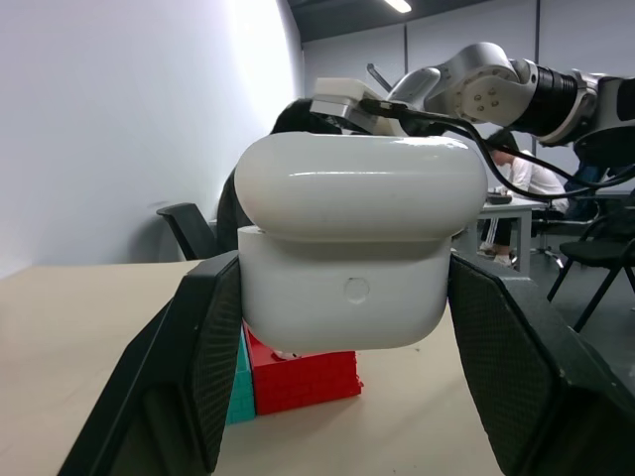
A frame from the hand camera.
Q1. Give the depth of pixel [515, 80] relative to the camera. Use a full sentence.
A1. In camera coordinates, pixel [515, 80] has a depth of 318 millimeters.

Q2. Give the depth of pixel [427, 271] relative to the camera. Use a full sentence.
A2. In camera coordinates, pixel [427, 271] has a depth of 88 millimeters.

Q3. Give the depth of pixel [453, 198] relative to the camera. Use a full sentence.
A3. In camera coordinates, pixel [453, 198] has a depth of 77 millimeters.

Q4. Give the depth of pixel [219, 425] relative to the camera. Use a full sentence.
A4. In camera coordinates, pixel [219, 425] has a depth of 74 millimeters.

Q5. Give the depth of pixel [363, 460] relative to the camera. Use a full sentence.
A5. In camera coordinates, pixel [363, 460] has a depth of 221 millimeters.

